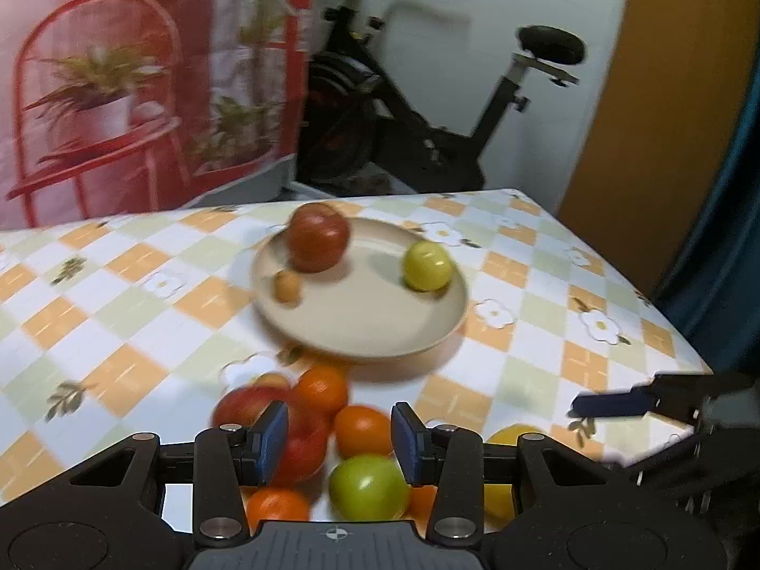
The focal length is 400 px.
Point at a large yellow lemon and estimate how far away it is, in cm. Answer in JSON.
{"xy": [495, 505], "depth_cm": 20.7}
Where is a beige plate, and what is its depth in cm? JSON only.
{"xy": [356, 308], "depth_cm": 35.2}
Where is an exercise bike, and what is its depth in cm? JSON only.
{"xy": [344, 130], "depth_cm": 128.6}
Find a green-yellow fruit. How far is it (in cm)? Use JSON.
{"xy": [426, 265], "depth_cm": 35.8}
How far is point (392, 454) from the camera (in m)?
0.237
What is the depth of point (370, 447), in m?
0.230
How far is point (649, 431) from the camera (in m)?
0.276
